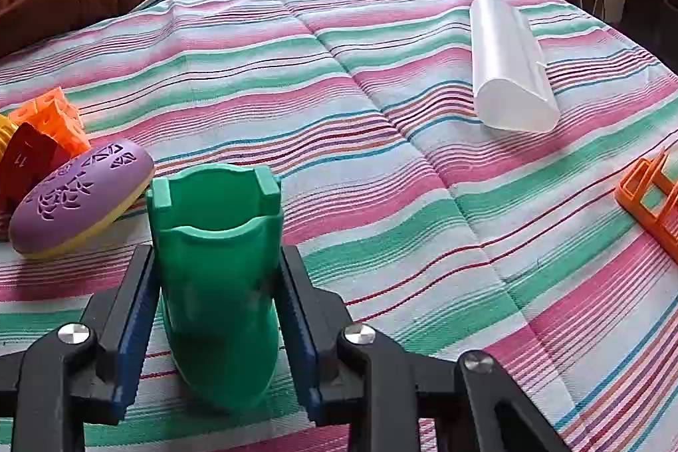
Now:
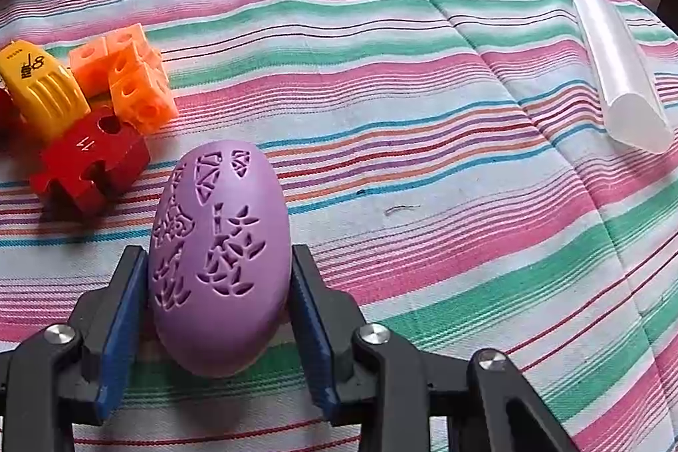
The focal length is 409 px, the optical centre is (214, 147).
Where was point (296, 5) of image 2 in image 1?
[191, 58]
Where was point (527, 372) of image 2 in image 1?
hidden
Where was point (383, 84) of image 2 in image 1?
[249, 111]
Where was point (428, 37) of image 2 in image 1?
[304, 69]
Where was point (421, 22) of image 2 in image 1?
[303, 57]
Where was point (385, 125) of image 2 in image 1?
[242, 142]
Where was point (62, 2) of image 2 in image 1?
[17, 73]
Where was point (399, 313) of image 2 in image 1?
hidden
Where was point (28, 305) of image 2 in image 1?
out of view
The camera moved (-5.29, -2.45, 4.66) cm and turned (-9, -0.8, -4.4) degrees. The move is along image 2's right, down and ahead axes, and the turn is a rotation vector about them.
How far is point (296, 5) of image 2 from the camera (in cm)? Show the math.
In image 1: (191, 58)
Lens distortion: too large to triangulate
Depth by eye ≈ 22.8 cm
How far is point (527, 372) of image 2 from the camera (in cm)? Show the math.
In image 1: hidden, so can't triangulate
Depth by eye ≈ 8.2 cm
